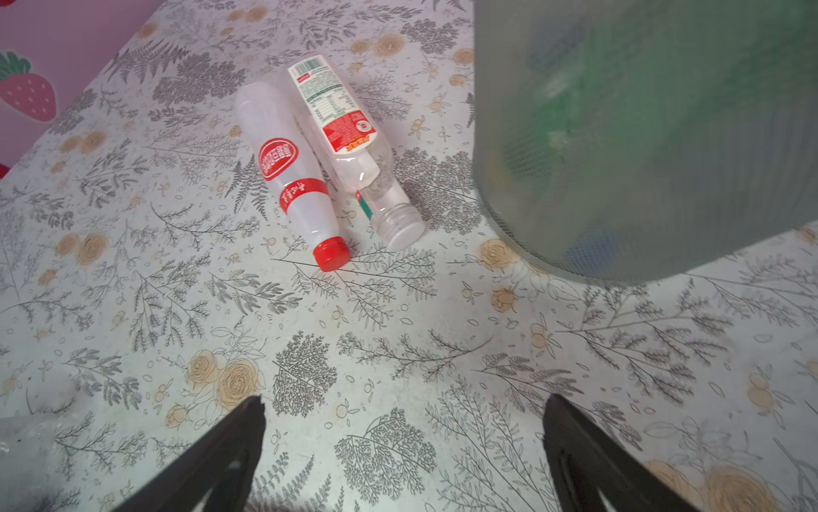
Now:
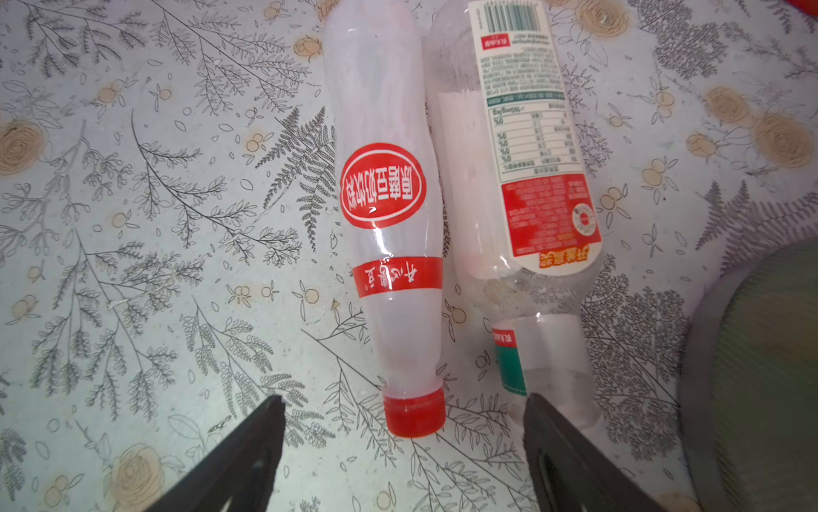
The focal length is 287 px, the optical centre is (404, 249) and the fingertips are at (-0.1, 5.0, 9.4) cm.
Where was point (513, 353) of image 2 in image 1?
[362, 200]
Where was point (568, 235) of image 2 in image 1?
[357, 134]
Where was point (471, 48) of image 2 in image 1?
[295, 85]
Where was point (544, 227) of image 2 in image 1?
[344, 135]
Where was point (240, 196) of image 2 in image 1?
[220, 214]
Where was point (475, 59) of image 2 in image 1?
[297, 88]
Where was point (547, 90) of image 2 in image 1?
[332, 85]
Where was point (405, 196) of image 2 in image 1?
[287, 155]
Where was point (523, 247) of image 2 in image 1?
[338, 146]
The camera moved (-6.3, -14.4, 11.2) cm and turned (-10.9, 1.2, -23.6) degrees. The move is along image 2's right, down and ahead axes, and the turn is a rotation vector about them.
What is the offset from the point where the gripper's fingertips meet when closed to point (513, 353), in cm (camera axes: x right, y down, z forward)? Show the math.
Match in image 1: (362, 200)
Lens distortion: small
With the camera's turn undone = (362, 200) rotated by (10.9, -1.2, 23.6) degrees = (390, 127)
Disparity in y = 127 − 353 = -226 px
Pixels from centre = 127 − 249 = -122 px
Depth = (focal length × move down − pixels from centre × move ahead) / disparity = (287 × (-14.4) − (-122) × 11.2) / (-226) = (-4132.8 − (-1366.4)) / (-226) = -2766.4 / (-226) = 12.2 cm
Right of the camera ≈ 4.7 cm
Down from the camera ≈ 4.2 cm
Offset = (right, down, depth) − fingertips = (4.7, 4.2, 12.2) − (-0.1, 5.0, 9.4) = (4.8, -0.8, 2.8) cm
Is that point where the fingertips would close? no
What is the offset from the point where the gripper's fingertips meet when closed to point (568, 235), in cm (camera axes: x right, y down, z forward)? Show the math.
Match in image 1: (357, 134)
Lens distortion: small, but non-square pixels can throw off triangulation
Depth ≈ 11.7 cm
Right of the camera = (x − centre x) × depth / focal length = (568 − 404) × 11.7 / 287 = 6.7 cm
Down from the camera = (y − centre y) × depth / focal length = (235 − 249) × 11.7 / 287 = -0.6 cm
Offset = (right, down, depth) − fingertips = (6.7, -0.6, 11.7) − (-0.1, 5.0, 9.4) = (6.8, -5.6, 2.3) cm
Is that point where the fingertips would close? no
